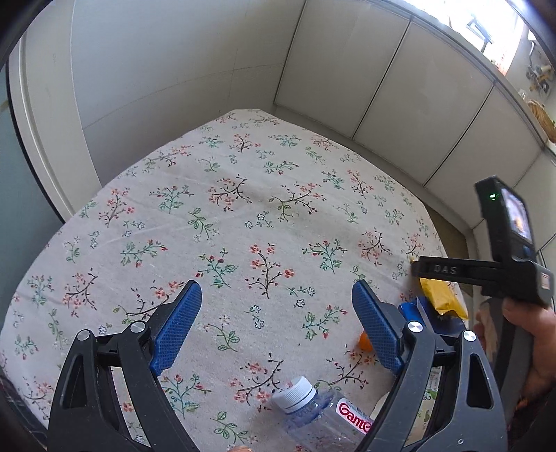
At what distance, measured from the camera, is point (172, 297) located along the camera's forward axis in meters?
0.17

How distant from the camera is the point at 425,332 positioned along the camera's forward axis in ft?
0.20

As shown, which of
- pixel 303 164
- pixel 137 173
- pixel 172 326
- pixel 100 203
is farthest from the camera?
pixel 303 164

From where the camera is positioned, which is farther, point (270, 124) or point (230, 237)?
point (270, 124)

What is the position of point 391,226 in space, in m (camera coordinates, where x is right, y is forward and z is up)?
(0.173, 0.295, 0.001)

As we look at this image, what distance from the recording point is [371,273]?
24.5 cm

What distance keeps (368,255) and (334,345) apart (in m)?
0.12

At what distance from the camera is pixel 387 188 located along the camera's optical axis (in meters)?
0.35

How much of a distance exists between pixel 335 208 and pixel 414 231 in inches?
6.52

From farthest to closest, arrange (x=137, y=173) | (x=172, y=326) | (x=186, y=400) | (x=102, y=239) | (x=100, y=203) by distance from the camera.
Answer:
(x=137, y=173) > (x=100, y=203) > (x=102, y=239) > (x=186, y=400) > (x=172, y=326)

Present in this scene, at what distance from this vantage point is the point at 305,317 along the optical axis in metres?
0.20

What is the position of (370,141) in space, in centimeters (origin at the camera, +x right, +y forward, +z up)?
(39.8, 80.6, 37.0)

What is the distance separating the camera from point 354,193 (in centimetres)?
31.0

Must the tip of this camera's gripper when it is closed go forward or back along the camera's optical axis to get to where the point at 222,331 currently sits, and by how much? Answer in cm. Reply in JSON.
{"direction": "forward", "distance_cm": 3.8}

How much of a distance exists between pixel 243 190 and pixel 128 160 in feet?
1.05

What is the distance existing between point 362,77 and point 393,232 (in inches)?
27.10

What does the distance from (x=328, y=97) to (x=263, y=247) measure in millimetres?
799

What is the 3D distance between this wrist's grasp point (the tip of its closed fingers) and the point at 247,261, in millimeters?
91

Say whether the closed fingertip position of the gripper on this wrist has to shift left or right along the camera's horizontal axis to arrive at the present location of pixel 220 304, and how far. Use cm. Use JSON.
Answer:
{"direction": "left", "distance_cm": 5.2}

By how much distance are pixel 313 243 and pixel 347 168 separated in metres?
0.17

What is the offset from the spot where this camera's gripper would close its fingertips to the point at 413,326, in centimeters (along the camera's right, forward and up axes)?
(5.4, -6.5, -0.4)

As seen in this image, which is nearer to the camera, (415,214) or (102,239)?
(102,239)

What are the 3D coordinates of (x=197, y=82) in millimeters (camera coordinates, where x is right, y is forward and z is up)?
(-200, 416, 360)

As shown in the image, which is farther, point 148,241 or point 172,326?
point 148,241

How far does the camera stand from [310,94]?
779mm

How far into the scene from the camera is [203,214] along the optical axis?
23.3 cm

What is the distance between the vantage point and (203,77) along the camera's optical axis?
42.3cm
